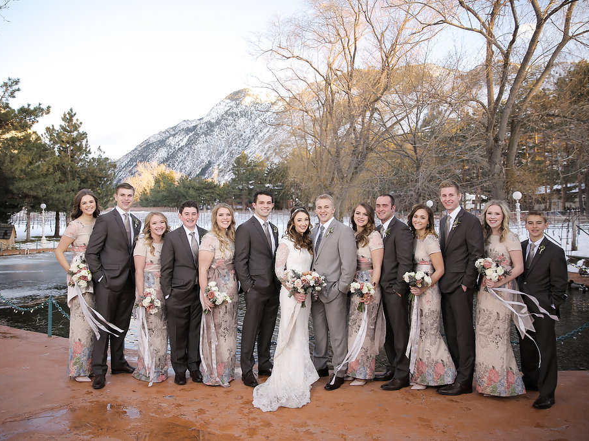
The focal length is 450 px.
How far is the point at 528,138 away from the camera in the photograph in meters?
18.9

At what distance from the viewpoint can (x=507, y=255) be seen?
4.86m

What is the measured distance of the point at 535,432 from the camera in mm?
3952

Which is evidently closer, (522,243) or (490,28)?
(522,243)

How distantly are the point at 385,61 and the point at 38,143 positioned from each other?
24194mm

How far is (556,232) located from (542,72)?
21076 mm

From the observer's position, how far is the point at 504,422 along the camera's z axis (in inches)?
164

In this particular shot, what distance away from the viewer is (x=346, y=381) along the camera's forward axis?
5.31m

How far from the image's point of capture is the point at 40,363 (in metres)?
5.82

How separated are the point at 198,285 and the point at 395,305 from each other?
7.56 ft

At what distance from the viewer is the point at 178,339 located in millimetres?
5271

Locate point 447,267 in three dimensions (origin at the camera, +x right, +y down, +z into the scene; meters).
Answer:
(1.68, 0.52, 4.98)

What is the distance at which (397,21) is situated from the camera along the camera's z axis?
1776 cm

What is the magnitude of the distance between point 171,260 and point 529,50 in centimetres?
1313

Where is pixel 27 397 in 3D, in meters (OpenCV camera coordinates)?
(-2.83, 1.88, 4.65)

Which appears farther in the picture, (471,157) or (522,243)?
(471,157)

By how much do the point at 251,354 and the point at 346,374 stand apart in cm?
115

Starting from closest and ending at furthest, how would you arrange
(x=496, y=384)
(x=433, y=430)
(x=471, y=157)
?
(x=433, y=430), (x=496, y=384), (x=471, y=157)

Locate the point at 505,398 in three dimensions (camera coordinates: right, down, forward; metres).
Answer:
(2.22, 1.88, 4.77)

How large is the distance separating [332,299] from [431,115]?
11896 mm

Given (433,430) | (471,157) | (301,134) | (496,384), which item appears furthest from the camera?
(301,134)

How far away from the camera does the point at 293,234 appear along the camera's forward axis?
5.07 meters
